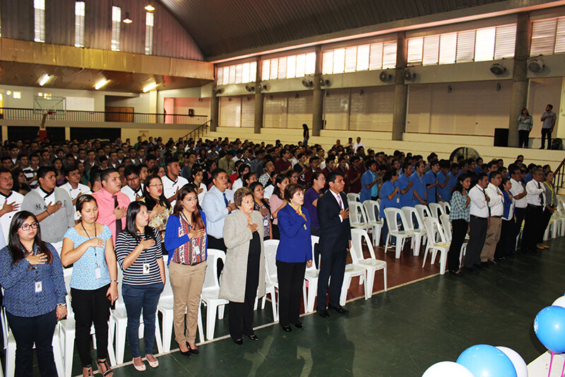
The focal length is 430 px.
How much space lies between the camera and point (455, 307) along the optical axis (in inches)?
220

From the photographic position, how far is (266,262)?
5.26 meters

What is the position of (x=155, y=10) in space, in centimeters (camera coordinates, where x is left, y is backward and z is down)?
(775, -2611, -1088)

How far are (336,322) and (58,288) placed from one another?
3.00m

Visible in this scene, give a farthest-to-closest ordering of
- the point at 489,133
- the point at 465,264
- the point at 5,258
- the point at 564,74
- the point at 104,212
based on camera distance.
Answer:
the point at 489,133 > the point at 564,74 > the point at 465,264 > the point at 104,212 > the point at 5,258

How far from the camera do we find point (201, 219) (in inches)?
162

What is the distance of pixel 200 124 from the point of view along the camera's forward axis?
31234 mm

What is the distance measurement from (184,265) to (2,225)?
2.36 meters

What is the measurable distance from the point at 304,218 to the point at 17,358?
2848 millimetres

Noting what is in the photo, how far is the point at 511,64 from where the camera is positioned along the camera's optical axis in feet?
47.5

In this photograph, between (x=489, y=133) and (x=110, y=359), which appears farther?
(x=489, y=133)

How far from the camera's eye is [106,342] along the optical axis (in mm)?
3688

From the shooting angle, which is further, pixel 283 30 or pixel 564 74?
pixel 283 30

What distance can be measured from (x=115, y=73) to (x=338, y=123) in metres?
13.7

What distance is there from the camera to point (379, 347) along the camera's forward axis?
14.6ft

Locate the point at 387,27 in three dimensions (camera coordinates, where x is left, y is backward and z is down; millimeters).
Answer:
(-4244, -17281, -6516)

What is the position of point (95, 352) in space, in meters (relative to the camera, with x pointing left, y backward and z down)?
(1.80, -4.12, 1.58)

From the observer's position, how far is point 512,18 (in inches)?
564

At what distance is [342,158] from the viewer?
1178cm

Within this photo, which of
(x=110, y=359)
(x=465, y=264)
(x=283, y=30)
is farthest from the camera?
(x=283, y=30)

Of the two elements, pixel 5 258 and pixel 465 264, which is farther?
pixel 465 264

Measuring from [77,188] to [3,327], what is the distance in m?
2.40

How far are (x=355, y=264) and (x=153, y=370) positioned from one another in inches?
119
